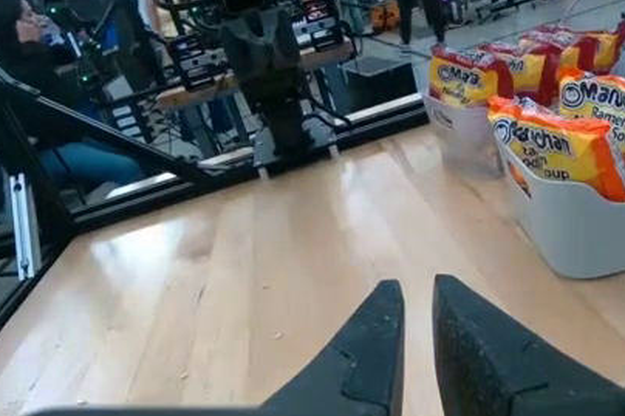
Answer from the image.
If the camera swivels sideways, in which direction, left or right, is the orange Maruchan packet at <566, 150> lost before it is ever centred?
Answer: left
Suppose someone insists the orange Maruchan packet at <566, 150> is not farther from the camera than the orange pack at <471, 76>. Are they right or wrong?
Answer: right
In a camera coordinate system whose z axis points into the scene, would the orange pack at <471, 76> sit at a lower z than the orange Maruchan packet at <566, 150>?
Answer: no
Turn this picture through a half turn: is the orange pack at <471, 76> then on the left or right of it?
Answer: left
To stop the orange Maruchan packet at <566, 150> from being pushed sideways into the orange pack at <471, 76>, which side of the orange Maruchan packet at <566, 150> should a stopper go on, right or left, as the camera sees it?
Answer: left
